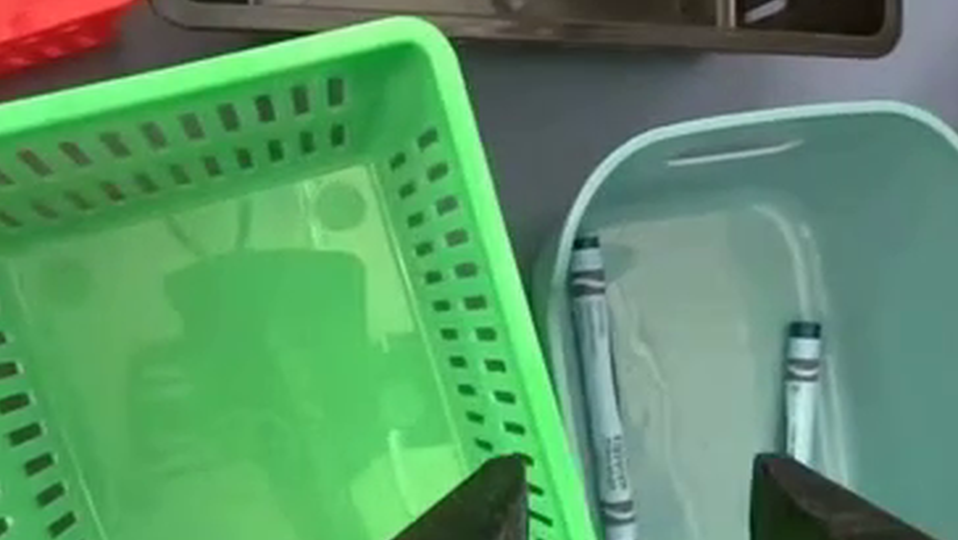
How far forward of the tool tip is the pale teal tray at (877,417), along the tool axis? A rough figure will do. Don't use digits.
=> Twelve centimetres
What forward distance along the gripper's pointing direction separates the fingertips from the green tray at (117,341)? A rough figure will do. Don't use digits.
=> Nine centimetres
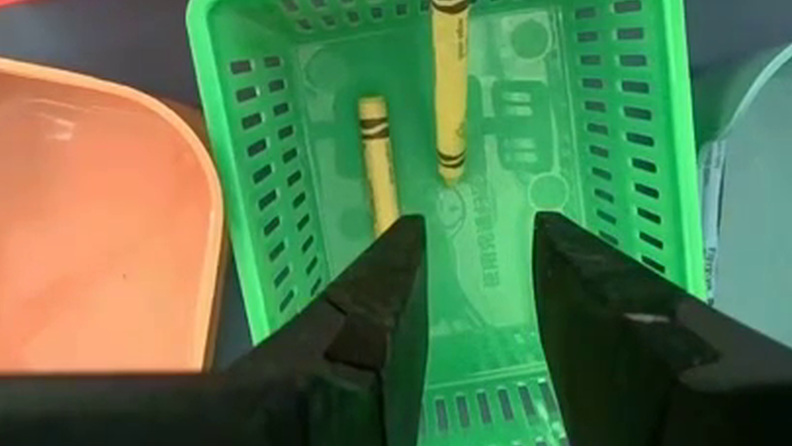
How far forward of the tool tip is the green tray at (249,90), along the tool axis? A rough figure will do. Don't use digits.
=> Six centimetres
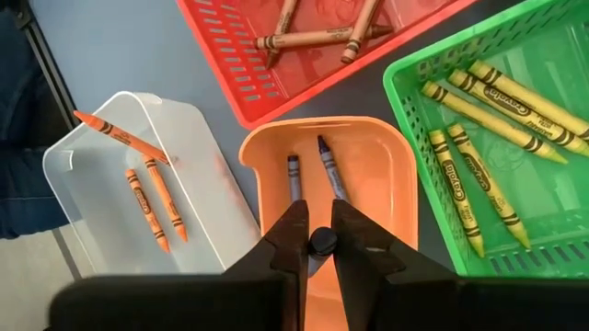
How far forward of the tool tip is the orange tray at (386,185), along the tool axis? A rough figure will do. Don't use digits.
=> Ten centimetres
